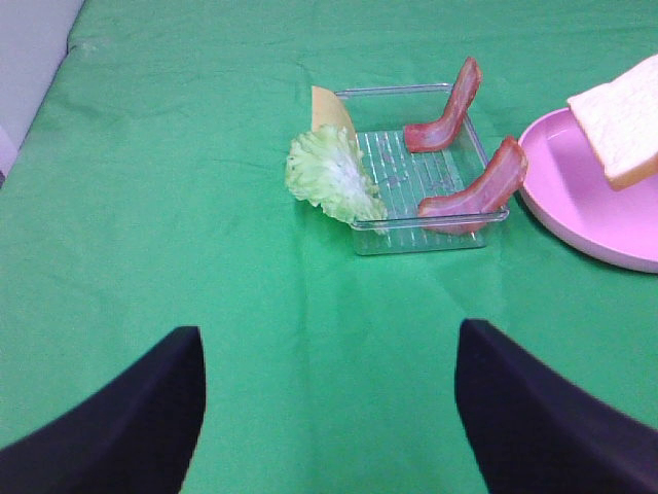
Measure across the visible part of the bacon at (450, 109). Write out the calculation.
Physical size ≈ 10.2 cm
Opposite edges: (413, 151), (482, 74)
Size in the image = √((482 − 413)² + (151 − 74)²) = 103 px
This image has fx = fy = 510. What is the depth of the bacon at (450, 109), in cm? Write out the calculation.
Depth = focal length × physical size ÷ size in the image = 510 × 10.2 ÷ 103 = 50.5 cm
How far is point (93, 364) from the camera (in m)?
0.383
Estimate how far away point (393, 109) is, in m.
0.580
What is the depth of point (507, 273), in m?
0.437
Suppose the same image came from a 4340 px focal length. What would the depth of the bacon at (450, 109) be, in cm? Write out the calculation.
Depth = focal length × physical size ÷ size in the image = 4340 × 10.2 ÷ 103 = 429.8 cm
